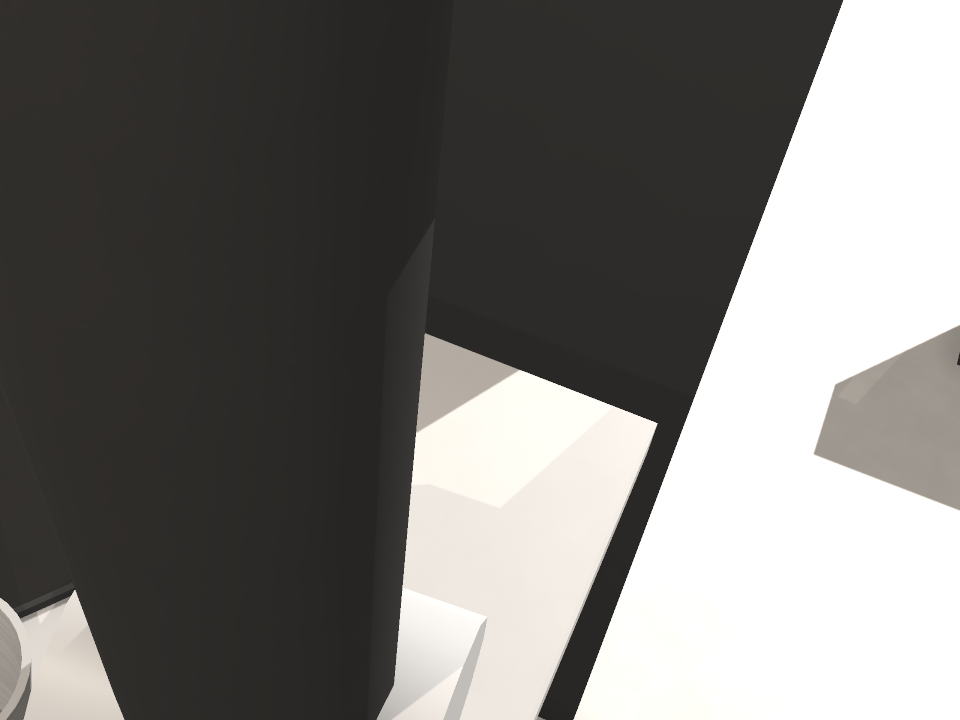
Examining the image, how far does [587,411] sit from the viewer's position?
740mm

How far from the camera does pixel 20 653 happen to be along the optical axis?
49.4 cm

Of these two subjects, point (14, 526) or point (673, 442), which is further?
point (673, 442)

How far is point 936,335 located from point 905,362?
6.9cm

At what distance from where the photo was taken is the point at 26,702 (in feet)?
1.604

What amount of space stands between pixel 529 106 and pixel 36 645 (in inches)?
16.70

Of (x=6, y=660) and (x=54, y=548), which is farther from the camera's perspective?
(x=54, y=548)

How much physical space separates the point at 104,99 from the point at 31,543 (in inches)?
20.08

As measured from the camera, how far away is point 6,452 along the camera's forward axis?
2.192 feet

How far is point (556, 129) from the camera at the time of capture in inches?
33.87

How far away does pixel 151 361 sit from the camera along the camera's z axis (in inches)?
8.32

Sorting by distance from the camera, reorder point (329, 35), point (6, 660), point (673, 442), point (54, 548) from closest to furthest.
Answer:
1. point (329, 35)
2. point (6, 660)
3. point (54, 548)
4. point (673, 442)

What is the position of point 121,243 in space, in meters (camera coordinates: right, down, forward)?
(-0.047, -0.015, 0.188)

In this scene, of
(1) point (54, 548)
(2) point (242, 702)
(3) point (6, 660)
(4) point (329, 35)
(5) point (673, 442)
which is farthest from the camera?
(5) point (673, 442)

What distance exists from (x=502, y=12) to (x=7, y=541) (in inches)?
15.67

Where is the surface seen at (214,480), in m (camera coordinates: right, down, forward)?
(-0.045, 0.020, 0.243)

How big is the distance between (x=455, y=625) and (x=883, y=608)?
112.5 centimetres

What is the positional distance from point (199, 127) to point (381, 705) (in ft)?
0.868

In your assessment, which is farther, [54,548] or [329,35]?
[54,548]

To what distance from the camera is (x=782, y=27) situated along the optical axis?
2.484 feet

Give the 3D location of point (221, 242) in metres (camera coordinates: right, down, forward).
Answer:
(-0.034, -0.016, 0.191)

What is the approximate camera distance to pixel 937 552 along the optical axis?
1.524 meters

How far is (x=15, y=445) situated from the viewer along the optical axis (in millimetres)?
671
